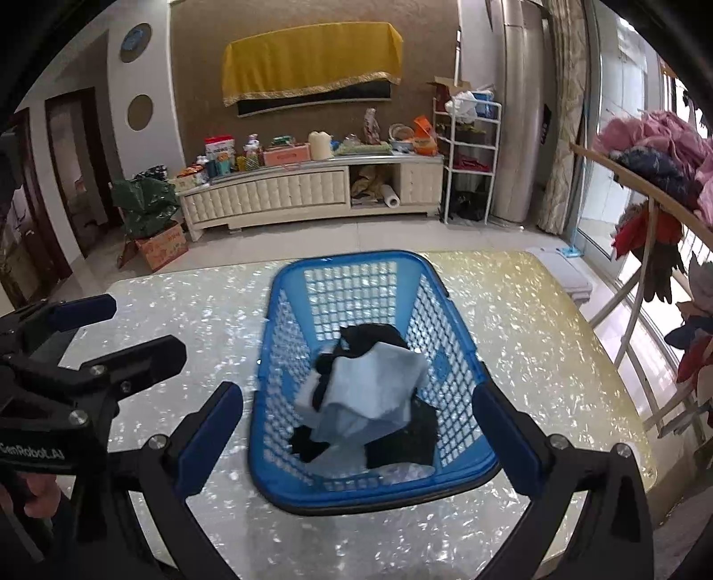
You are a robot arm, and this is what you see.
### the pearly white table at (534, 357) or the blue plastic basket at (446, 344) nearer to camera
The blue plastic basket, it seems.

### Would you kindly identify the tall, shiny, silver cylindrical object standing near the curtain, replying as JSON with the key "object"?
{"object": "floor-standing air conditioner"}

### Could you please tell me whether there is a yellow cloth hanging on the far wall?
Yes, there is.

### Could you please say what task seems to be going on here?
Handling a basket of laundry

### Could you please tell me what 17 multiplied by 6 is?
17 multiplied by 6 is 102.

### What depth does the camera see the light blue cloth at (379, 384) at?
Approximately 0.6 feet.

